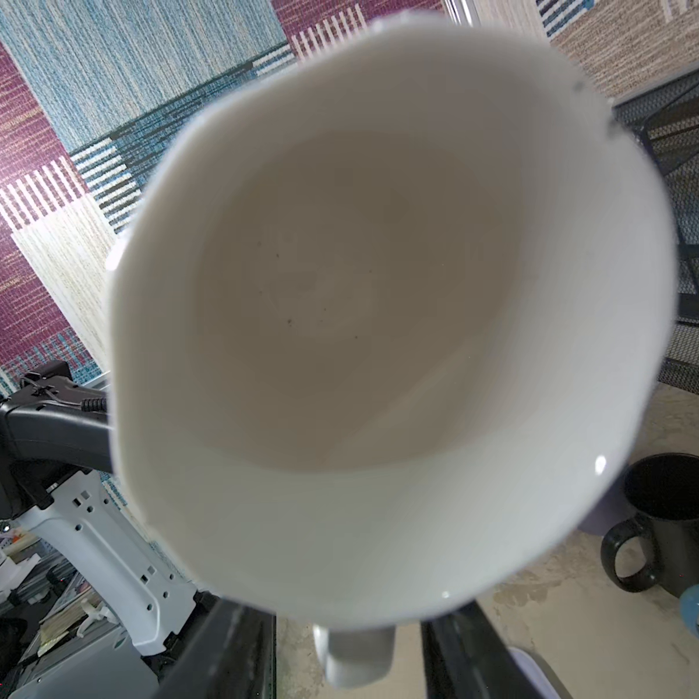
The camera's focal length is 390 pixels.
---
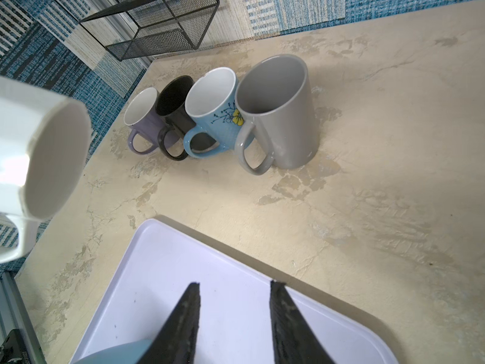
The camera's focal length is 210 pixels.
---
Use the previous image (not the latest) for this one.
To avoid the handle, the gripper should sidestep left.
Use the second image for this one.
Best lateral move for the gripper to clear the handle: right.
